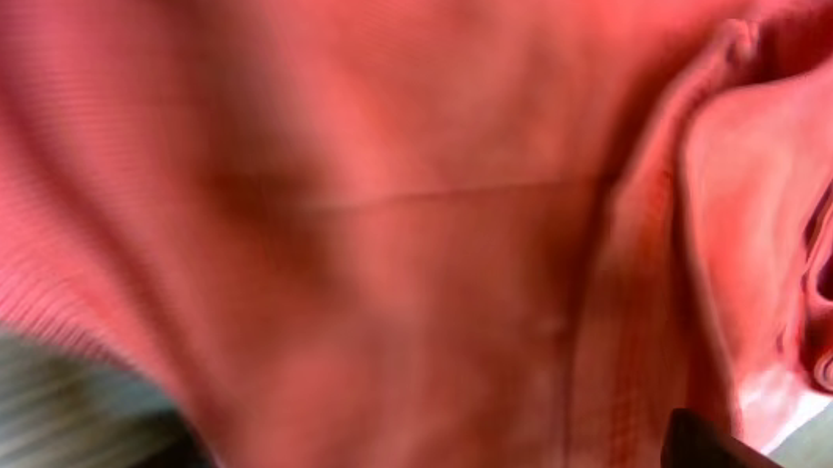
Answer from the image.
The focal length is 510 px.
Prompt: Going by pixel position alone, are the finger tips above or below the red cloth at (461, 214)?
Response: The finger tips appear below the red cloth at (461, 214) in the photo.

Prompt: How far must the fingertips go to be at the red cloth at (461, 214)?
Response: That's about 44 mm.

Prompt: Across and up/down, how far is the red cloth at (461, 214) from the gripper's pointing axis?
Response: It's 1 mm right and 32 mm up.

